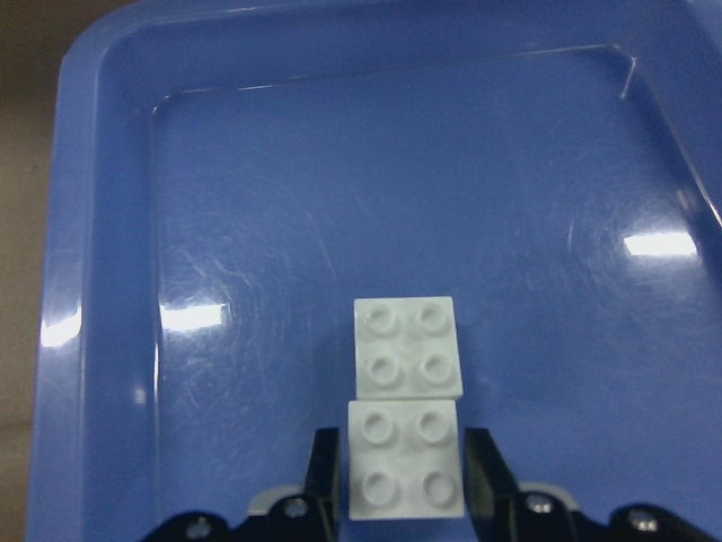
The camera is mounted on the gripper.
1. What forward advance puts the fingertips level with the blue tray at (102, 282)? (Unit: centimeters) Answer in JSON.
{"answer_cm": 1.4}
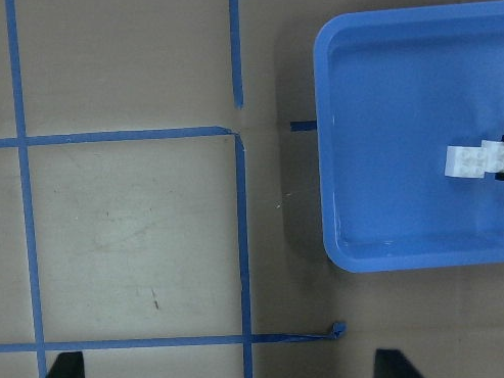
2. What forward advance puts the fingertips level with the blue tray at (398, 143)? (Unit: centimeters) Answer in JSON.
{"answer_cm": 36.6}
